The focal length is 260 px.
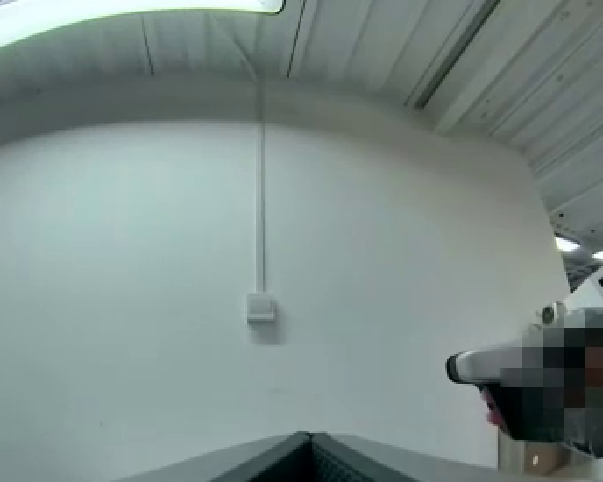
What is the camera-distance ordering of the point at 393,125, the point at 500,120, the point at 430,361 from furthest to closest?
the point at 500,120 > the point at 393,125 > the point at 430,361

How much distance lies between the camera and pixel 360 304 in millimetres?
907

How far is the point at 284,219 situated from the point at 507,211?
1.343m

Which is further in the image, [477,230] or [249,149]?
[477,230]

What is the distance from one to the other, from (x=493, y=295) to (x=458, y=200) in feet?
1.670

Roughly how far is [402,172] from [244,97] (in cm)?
84.2

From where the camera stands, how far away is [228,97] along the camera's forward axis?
49.50 inches

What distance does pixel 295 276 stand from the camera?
0.903m

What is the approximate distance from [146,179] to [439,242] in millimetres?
1242

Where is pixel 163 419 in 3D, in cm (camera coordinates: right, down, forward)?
(-41.6, 50.8, 60.7)

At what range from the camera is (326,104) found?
137.4cm

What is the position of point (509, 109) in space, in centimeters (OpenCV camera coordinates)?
(137.8, -96.8, 152.0)

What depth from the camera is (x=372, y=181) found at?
46.67 inches

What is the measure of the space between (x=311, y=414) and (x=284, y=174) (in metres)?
0.902

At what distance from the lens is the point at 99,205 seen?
0.877 meters

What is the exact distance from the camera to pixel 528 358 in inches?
5.53

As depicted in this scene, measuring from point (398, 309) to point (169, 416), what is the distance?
0.867 metres

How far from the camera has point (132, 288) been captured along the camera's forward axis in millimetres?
769

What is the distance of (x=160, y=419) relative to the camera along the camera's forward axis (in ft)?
1.985

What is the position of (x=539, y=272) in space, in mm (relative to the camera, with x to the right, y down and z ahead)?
(1388, 108, 1248)

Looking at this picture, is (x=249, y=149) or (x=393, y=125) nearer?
(x=249, y=149)

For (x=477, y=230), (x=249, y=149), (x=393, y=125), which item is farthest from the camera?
(x=393, y=125)

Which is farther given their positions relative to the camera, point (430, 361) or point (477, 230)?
point (477, 230)
